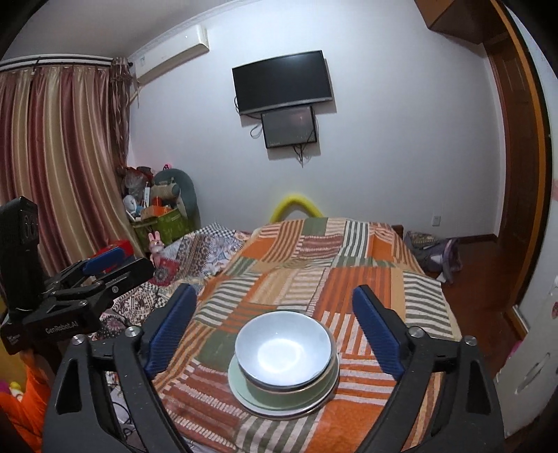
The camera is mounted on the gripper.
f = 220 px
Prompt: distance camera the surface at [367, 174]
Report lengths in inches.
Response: 60.4 inches

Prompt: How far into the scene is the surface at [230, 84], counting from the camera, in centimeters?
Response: 149.2 centimeters

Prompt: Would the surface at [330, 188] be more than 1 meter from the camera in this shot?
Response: Yes

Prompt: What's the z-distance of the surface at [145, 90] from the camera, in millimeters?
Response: 1645 millimeters

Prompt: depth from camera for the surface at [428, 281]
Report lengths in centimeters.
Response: 46.1 centimeters

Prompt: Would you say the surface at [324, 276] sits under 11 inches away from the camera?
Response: No

